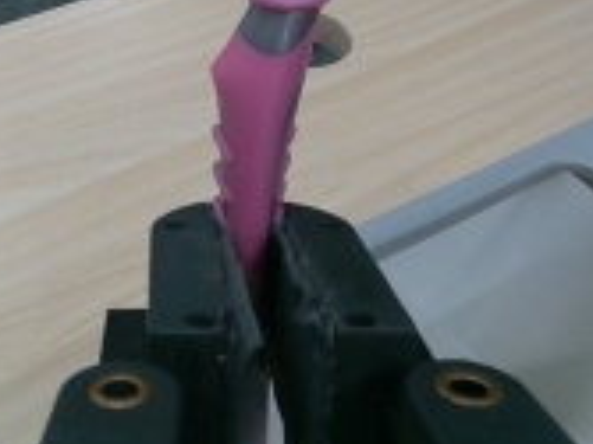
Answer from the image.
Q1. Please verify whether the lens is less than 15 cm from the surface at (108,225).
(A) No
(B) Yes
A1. A

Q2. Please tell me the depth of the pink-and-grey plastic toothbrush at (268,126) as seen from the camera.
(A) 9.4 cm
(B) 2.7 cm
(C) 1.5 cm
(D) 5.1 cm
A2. A

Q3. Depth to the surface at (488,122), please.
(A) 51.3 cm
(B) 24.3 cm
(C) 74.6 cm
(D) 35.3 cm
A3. D

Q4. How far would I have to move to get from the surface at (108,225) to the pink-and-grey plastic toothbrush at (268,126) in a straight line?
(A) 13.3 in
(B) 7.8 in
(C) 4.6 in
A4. B

